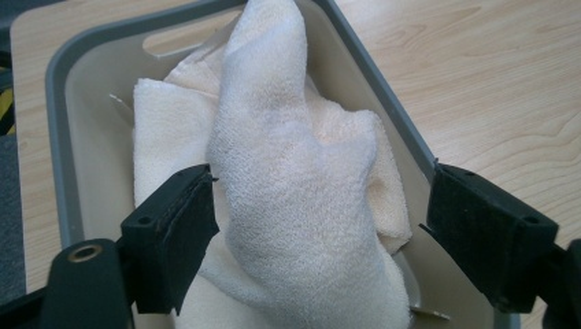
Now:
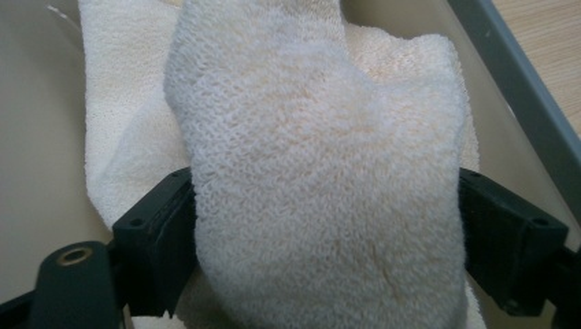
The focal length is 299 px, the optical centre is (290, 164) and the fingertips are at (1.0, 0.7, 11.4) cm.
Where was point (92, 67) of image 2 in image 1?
[140, 135]
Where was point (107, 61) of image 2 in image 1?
[151, 130]
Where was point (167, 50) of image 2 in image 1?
[193, 121]
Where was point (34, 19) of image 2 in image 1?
[103, 105]
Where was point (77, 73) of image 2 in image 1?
[125, 138]
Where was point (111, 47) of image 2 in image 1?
[155, 121]
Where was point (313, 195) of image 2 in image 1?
[287, 204]
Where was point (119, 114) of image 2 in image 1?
[158, 166]
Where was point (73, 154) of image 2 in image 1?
[125, 196]
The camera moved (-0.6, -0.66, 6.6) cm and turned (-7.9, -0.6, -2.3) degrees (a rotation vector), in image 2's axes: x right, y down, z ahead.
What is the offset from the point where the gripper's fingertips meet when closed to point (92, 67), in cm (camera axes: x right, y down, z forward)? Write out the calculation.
Match in image 1: (140, 135)
Lens distortion: small
With the camera's turn undone = (140, 135) rotated by (7.9, 0.6, 2.3) degrees = (142, 87)
Parallax in x = 142 - 92 = 50 px
Pixels from centre = 142 - 290 = -148 px
Depth = (focal length * move right - pixels from centre * move ahead) / parallax = (299 * (-0.6) - (-148) * 6.6) / 50 = (-179.4 - (-976.8)) / 50 = 797.4 / 50 = 15.9 cm
Right of the camera ≈ -10.7 cm
Down from the camera ≈ -5.3 cm
Offset = (right, down, depth) - fingertips = (-10.7, -5.3, 15.9) - (1.0, 0.7, 11.4) = (-11.7, -6.0, 4.5) cm
If I closed now, would that point be between the fingertips? no
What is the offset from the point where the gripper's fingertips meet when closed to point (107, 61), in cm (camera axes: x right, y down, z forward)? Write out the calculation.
Match in image 1: (151, 130)
Lens distortion: small
With the camera's turn undone = (151, 130) rotated by (7.9, 0.6, 2.3) degrees = (153, 82)
Parallax in x = 153 - 107 = 46 px
Pixels from centre = 153 - 290 = -137 px
Depth = (focal length * move right - pixels from centre * move ahead) / parallax = (299 * (-0.6) - (-137) * 6.6) / 46 = (-179.4 - (-904.2)) / 46 = 724.8 / 46 = 15.8 cm
Right of the camera ≈ -9.8 cm
Down from the camera ≈ -5.6 cm
Offset = (right, down, depth) - fingertips = (-9.8, -5.6, 15.8) - (1.0, 0.7, 11.4) = (-10.8, -6.3, 4.4) cm
If I closed now, would that point be between the fingertips? no
